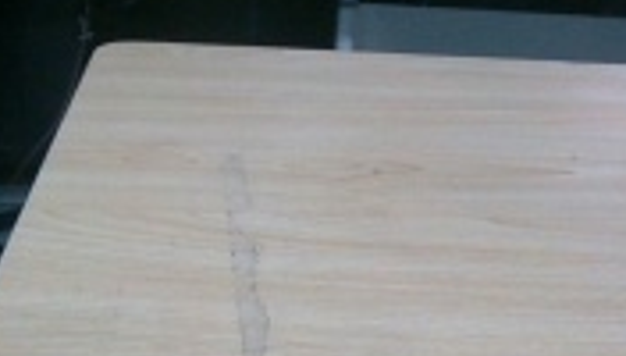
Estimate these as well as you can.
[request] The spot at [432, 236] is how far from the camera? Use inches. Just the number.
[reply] 11.6
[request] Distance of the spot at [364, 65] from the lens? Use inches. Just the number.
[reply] 19.9
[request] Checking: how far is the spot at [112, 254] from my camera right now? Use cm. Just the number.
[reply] 26.4
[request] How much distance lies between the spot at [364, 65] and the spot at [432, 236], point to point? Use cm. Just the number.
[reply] 23.1
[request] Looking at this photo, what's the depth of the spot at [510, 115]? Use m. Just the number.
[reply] 0.436
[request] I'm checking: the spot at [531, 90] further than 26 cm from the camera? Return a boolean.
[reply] True
